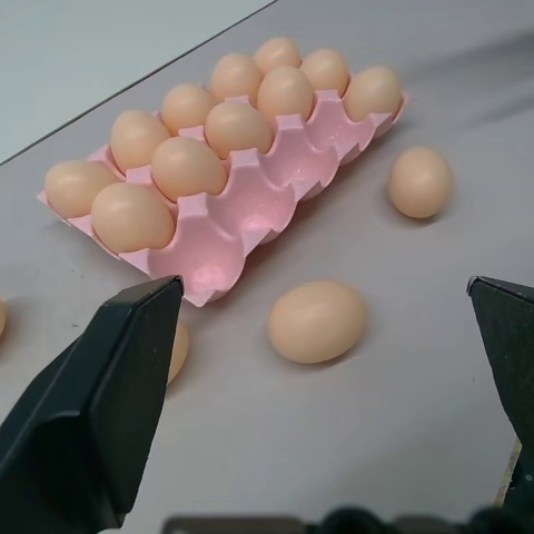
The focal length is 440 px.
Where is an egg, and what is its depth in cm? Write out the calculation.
Location: (318, 319)
Edge pixels: (268, 322), (366, 322)
Apparent span = 366 - 268 = 98 px
Actual span ~ 4.6 cm
Distance = focal length * actual span / apparent span = 440 * 4.6 / 98 = 20.7 cm
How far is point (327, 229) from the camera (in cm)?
27.1
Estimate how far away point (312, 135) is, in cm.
29.2
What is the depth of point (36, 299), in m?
0.241
